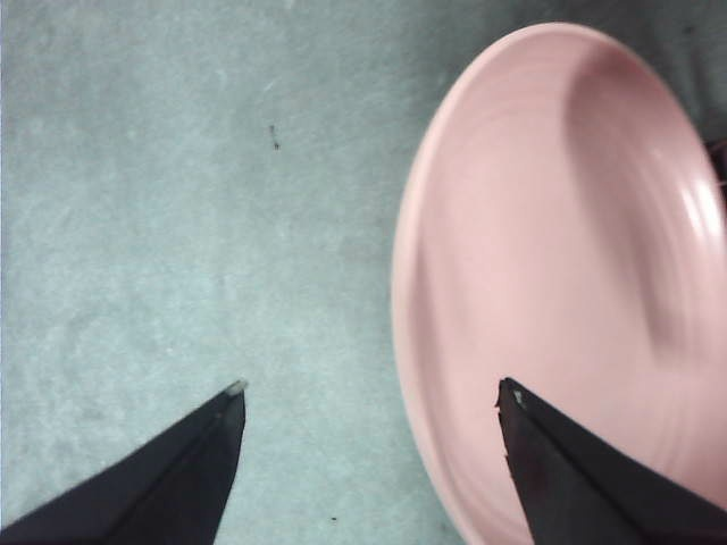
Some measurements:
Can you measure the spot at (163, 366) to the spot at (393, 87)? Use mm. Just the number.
257
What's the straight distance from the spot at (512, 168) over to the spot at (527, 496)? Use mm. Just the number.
152
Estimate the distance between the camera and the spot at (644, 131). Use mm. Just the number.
241
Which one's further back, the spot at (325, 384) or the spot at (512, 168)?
spot at (325, 384)
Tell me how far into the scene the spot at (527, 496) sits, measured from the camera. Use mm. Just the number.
105
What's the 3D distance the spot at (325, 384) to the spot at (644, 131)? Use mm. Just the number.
230
